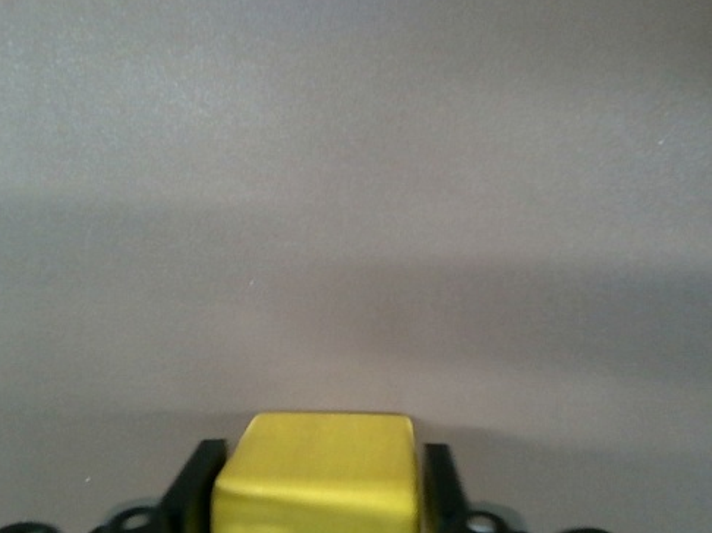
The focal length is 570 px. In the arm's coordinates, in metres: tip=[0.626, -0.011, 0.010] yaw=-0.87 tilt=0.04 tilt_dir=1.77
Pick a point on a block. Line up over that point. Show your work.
Block: pixel (315, 507)
Spot straight below the gripper: (328, 473)
Gap right in the picture: about 0.000 m
Gap up in the picture: about 0.006 m (measured parallel to the ground, though from here the point appears below the landing spot)
Picture right, in the arm's axes = (cos(yaw), sin(yaw)) = (cos(-0.87), sin(-0.87)) = (0.645, -0.764)
Picture up, in the arm's axes = (-sin(yaw), cos(yaw)) = (0.764, 0.645)
Move = gap right * picture right + gap up * picture up = 0.000 * (0.645, -0.764) + 0.006 * (0.764, 0.645) = (0.005, 0.004) m
New position = tip + move = (0.626, -0.011) + (0.005, 0.004) = (0.631, -0.007) m
Distance to move = sqrt(0.005^2 + 0.004^2) = 0.006 m
Lined up to begin with (within 0.02 m)? 0.006 < 0.02, so yes
